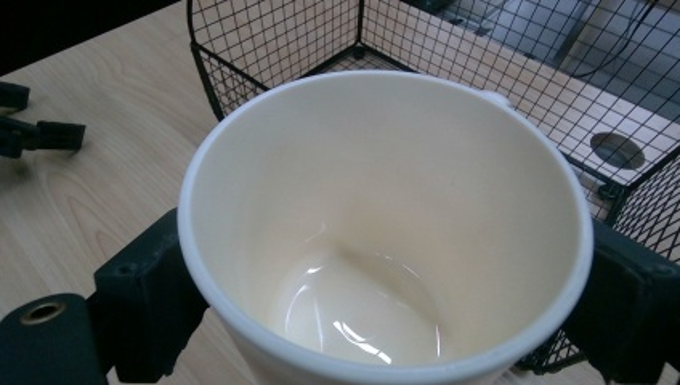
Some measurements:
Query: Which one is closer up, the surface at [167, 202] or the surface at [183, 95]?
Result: the surface at [167, 202]
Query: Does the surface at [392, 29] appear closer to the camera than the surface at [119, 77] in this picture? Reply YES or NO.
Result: NO
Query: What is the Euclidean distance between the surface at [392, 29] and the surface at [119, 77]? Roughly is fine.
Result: 33 centimeters
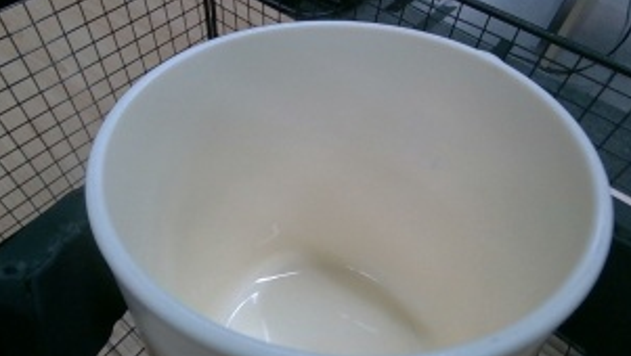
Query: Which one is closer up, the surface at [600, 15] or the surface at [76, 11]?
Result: the surface at [76, 11]
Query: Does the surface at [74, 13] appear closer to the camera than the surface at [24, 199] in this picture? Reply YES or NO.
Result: NO
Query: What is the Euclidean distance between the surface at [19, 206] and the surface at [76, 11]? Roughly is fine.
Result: 23 centimeters
